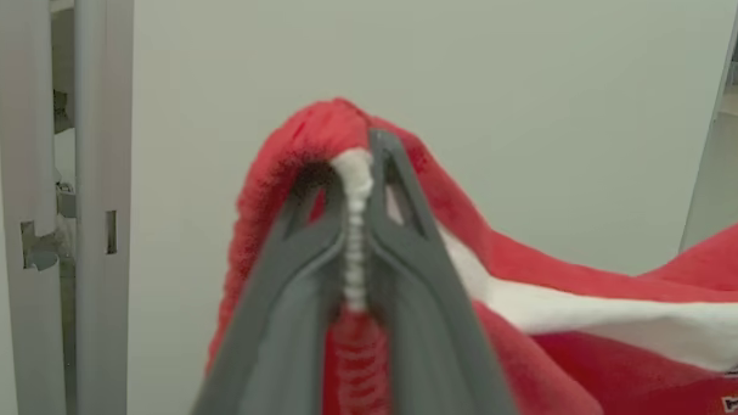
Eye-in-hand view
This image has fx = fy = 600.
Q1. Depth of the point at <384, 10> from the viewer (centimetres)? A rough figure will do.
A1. around 51 cm

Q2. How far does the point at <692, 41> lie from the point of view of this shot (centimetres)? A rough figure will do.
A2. around 89 cm

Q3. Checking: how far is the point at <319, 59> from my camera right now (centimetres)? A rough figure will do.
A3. around 49 cm

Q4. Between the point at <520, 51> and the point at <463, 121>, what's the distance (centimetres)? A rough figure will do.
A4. around 11 cm

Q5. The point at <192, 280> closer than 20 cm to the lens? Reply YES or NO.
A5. NO

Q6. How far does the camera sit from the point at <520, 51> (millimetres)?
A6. around 650 mm

